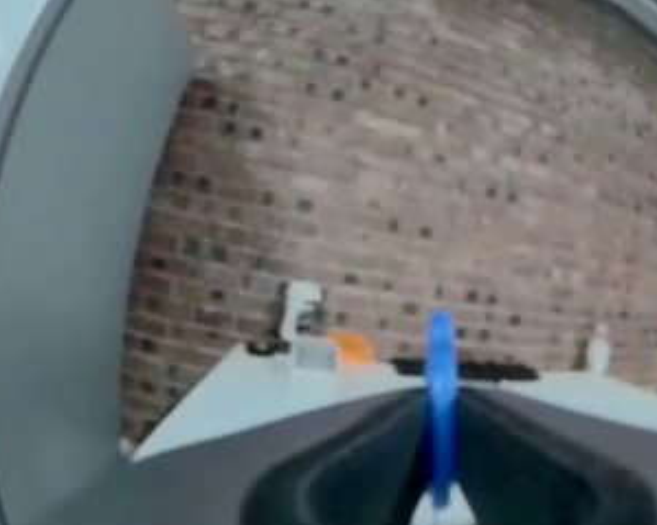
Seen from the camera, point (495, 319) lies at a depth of 0.951 m.
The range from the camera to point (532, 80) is 0.929 m.
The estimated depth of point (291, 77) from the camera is 0.918 m.
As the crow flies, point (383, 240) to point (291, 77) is 0.555 m.
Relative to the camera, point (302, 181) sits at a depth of 0.928 m.
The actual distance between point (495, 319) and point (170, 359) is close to 0.962 m.
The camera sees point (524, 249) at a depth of 0.947 m.
